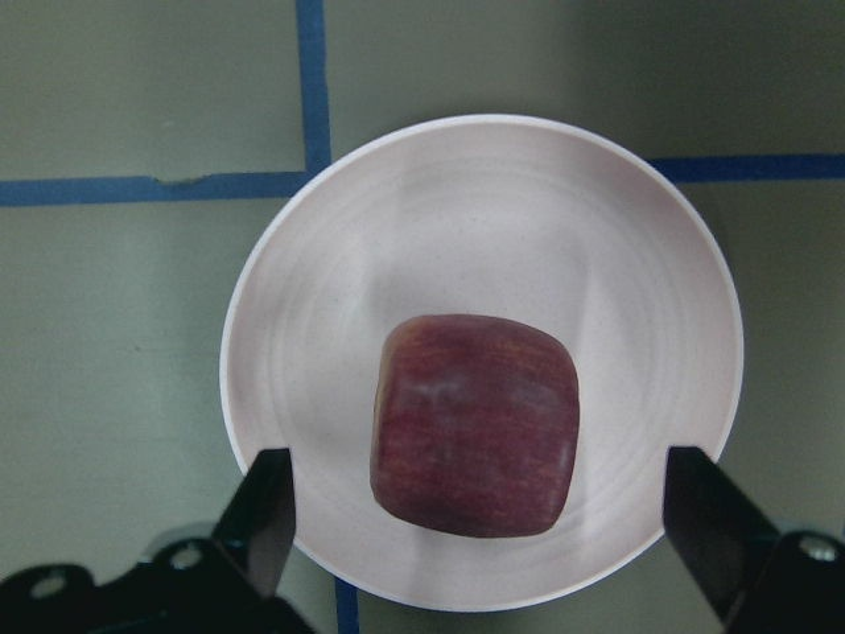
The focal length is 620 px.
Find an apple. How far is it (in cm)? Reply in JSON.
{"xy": [477, 422], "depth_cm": 18.1}
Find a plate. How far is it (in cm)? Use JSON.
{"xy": [523, 218], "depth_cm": 23.6}
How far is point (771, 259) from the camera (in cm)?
25.0
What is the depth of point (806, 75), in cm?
23.2
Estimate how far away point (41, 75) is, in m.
0.220
